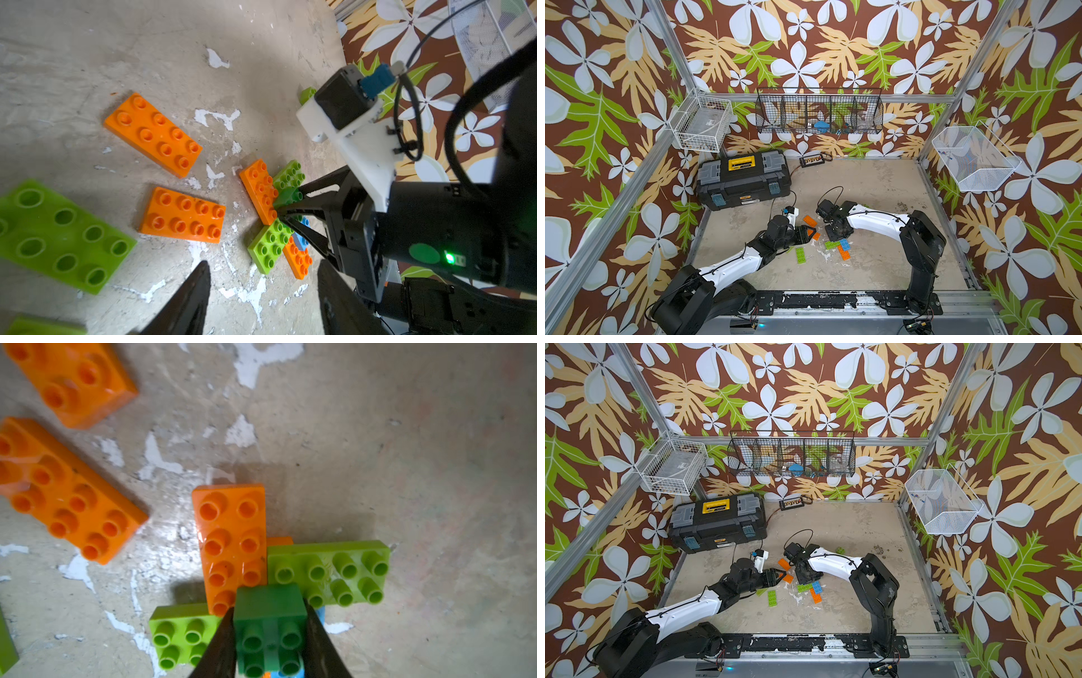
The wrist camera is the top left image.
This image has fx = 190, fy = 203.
Q: What distance along the pointing axis separates the jaws from the pinwheel at pixel column 269, row 243?
(A) 8 centimetres
(B) 14 centimetres
A: (A)
Q: Is the gripper pointing at the pinwheel at pixel column 269, row 243 tightly enough, meaning within 5 centimetres?
(A) Yes
(B) No
A: (B)
